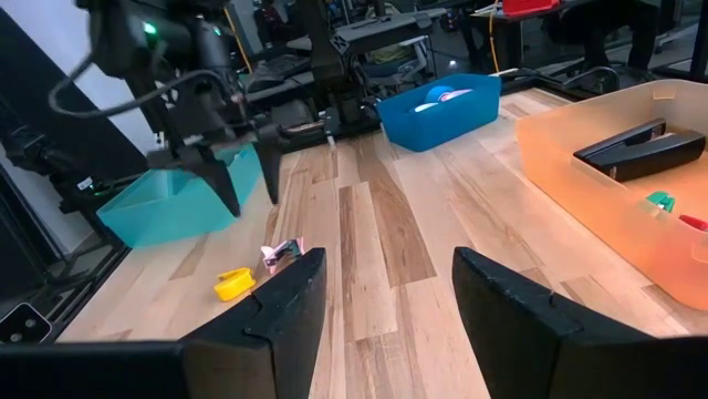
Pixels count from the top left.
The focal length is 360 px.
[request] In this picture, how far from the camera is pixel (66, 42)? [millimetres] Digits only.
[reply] 2848
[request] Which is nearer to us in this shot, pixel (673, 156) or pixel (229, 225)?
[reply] pixel (673, 156)
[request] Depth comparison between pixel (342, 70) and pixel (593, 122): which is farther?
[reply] pixel (342, 70)
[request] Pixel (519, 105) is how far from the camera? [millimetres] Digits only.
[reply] 641
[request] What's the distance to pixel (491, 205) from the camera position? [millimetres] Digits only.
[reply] 397
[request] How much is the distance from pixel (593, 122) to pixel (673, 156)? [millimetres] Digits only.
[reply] 88
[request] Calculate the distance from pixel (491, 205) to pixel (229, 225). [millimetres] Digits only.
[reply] 355
